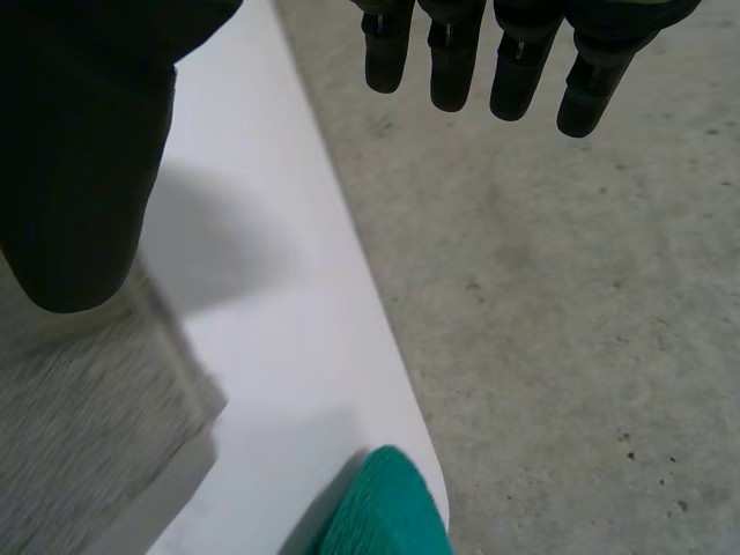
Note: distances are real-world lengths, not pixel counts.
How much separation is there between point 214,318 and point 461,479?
0.439 m

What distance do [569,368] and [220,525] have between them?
42.3cm

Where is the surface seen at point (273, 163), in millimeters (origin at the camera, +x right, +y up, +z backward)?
(-74, 88, -363)

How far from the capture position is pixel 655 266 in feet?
1.516

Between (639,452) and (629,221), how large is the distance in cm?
25.3

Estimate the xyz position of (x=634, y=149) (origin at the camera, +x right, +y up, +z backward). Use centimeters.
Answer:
(26.8, 12.4, -45.1)

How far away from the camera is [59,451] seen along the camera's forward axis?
0.135 metres

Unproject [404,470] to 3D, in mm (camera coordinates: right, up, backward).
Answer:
(24, -124, -287)

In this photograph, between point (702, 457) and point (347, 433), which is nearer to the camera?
point (347, 433)

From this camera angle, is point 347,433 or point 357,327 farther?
point 357,327

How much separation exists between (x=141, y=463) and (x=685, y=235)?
504mm

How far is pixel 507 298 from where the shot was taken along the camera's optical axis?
1.654ft

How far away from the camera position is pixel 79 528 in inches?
5.26

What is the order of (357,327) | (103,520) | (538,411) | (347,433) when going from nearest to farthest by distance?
(103,520)
(347,433)
(357,327)
(538,411)

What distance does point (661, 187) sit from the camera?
45.0 cm

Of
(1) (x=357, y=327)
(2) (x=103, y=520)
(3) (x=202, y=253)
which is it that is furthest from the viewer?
(1) (x=357, y=327)

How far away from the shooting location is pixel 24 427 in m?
0.129

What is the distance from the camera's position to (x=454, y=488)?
1.817 feet

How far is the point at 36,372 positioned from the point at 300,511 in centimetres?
15.3

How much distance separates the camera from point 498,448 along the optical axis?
532 millimetres

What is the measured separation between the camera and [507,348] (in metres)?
0.513

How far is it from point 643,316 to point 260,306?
40.5cm

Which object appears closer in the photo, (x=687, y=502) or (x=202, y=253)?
(x=202, y=253)
